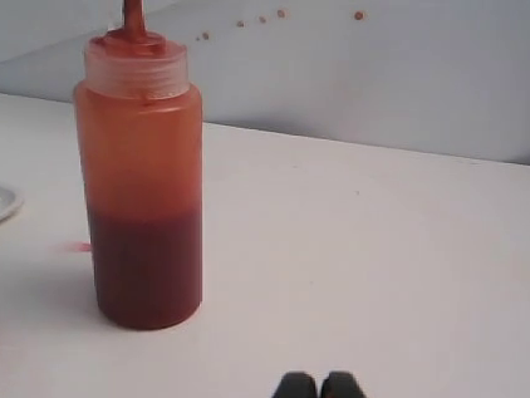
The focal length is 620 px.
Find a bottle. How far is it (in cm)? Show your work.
Position in the image: (137, 103)
Endpoints: (82, 165), (201, 165)
Size in pixels = 201 - 82 = 119 px
True size ≈ 6.6 cm
Depth = focal length × true size / size in pixels = 620 × 6.6 / 119 = 34.4 cm
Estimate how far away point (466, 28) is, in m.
0.637
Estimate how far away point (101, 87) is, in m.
0.325
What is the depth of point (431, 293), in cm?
47.2
